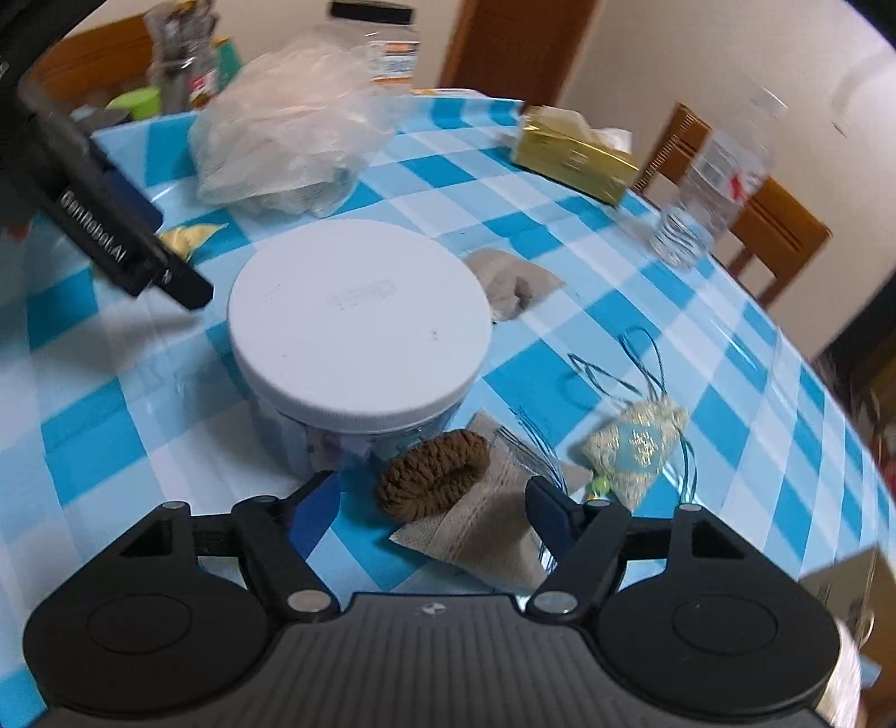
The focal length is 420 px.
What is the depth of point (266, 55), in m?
0.226
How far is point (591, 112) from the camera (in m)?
1.614
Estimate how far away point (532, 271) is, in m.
0.253
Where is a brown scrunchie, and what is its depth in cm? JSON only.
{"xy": [432, 474], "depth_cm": 15.1}
